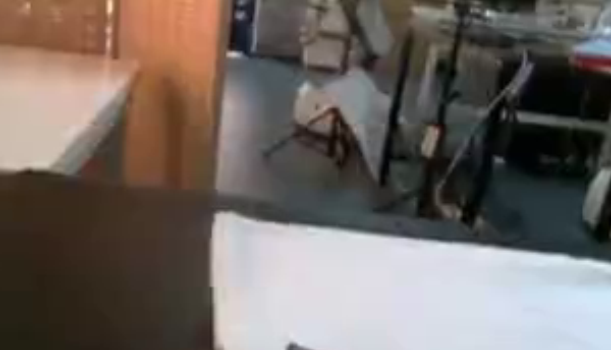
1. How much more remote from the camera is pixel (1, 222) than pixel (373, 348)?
0.069 meters.
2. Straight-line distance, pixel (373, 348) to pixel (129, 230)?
0.189 meters.
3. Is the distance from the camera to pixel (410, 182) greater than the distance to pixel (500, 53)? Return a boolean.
True
